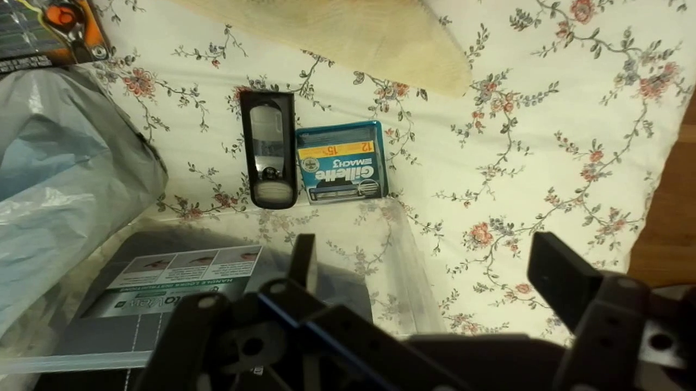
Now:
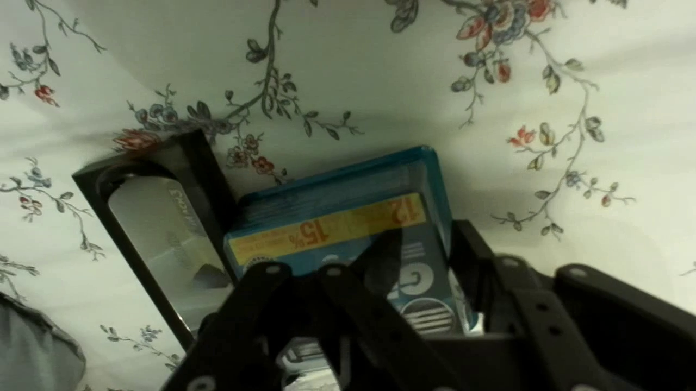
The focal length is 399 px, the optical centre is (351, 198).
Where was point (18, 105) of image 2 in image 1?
[202, 63]
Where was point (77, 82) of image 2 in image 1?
[230, 62]
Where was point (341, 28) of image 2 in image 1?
[336, 77]
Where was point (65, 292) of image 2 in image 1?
[179, 143]
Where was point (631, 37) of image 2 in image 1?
[424, 110]
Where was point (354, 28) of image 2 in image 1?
[340, 78]
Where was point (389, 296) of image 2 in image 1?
on the gripper
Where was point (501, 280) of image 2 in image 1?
on the gripper
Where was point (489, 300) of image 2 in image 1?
on the gripper
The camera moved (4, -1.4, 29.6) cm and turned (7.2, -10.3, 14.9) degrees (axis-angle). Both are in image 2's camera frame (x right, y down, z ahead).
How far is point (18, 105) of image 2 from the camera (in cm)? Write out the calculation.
Same point in image 1: (202, 63)
Lens distortion: small
Corrected for the turn = (202, 63) rotated by (-7.2, 10.3, -14.9) degrees = (261, 152)
Disparity in x = 261 - 18 = 243 px
Pixels from centre = 261 - 351 = -90 px
Depth = (focal length * move right - pixels from centre * move ahead) / disparity = (399 * 4 - (-90) * 29.6) / 243 = (1596 - (-2664)) / 243 = 4260 / 243 = 17.5 cm
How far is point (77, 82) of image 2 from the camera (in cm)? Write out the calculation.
Same point in image 1: (230, 62)
Lens distortion: small
Corrected for the turn = (230, 62) rotated by (-7.2, 10.3, -14.9) degrees = (285, 144)
Disparity in x = 285 - 77 = 208 px
Pixels from centre = 285 - 351 = -66 px
Depth = (focal length * move right - pixels from centre * move ahead) / disparity = (399 * 4 - (-66) * 29.6) / 208 = (1596 - (-1953.6)) / 208 = 3549.6 / 208 = 17.1 cm
